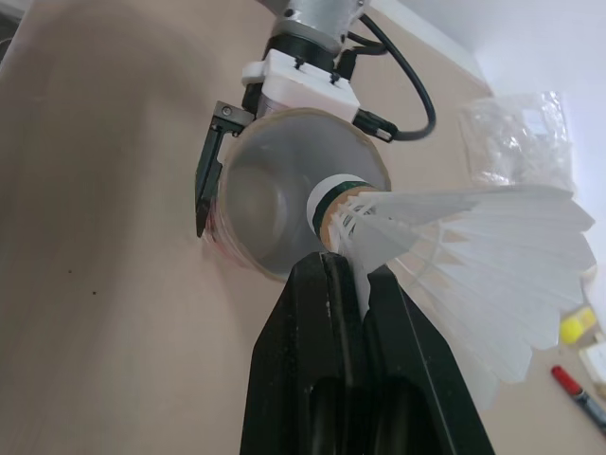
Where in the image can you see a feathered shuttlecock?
(474, 248)

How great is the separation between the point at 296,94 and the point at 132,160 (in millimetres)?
135

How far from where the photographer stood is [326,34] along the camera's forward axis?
0.725 feet

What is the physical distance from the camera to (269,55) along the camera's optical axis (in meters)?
0.205

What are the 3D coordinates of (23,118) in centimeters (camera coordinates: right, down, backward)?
(-17.5, -6.9, -23.1)

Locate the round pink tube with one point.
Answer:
(269, 204)

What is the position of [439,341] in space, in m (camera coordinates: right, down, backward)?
(0.023, 0.019, -0.062)

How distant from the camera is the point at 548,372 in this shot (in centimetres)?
45.5

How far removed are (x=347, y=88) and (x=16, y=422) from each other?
0.238 m

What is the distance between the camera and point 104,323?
0.205 m

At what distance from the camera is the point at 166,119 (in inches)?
11.46

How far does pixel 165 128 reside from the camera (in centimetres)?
28.7

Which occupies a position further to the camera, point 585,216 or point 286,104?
point 286,104

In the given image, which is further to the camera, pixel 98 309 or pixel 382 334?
pixel 98 309

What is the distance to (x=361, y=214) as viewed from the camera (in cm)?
10.1

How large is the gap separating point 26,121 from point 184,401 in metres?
0.197

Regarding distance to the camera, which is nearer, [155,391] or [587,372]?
[155,391]

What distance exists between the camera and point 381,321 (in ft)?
0.205

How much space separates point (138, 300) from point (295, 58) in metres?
0.170
